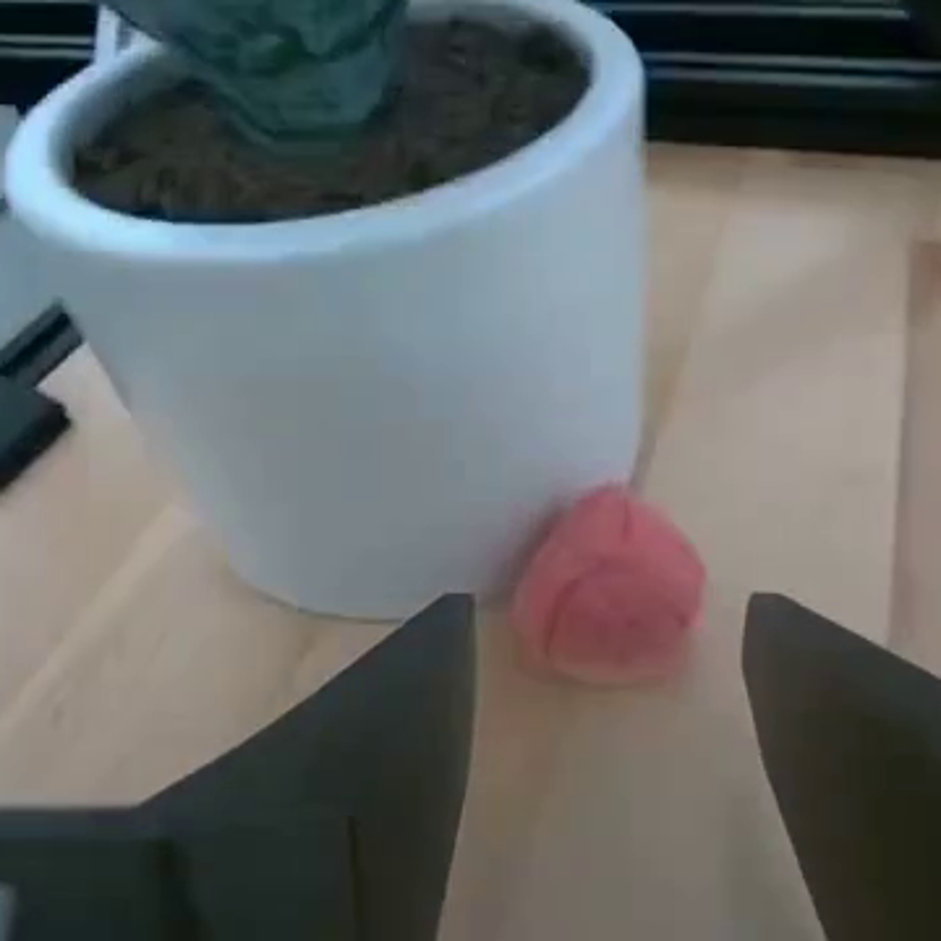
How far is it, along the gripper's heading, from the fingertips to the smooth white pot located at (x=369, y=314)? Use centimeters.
0.6 cm

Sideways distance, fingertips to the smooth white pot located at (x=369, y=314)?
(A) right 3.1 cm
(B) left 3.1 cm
B

